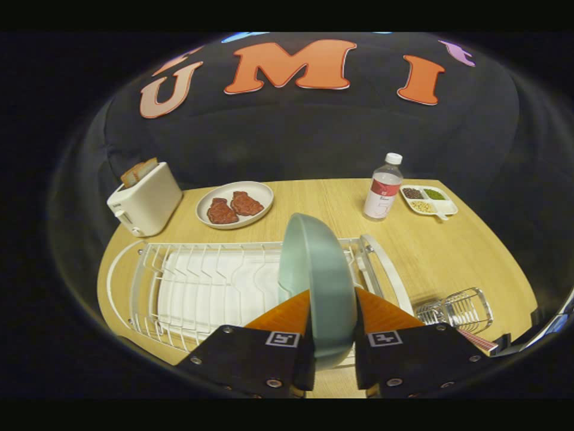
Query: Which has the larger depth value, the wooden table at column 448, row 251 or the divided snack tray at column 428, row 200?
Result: In terms of distance to the camera, between the wooden table at column 448, row 251 and the divided snack tray at column 428, row 200 the larger belongs to the divided snack tray.
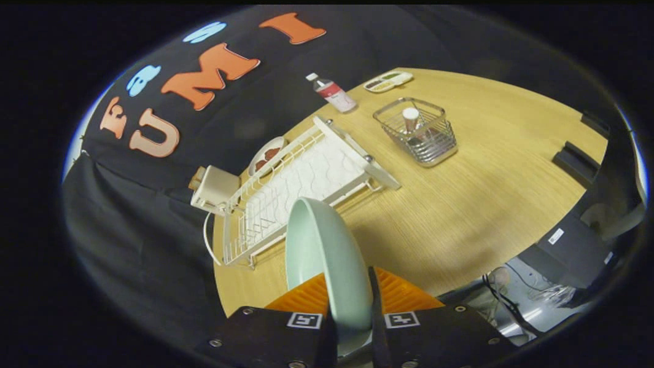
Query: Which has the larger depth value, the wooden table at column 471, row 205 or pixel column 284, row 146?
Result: In terms of distance to the camera, between the wooden table at column 471, row 205 and pixel column 284, row 146 the larger belongs to pixel column 284, row 146.
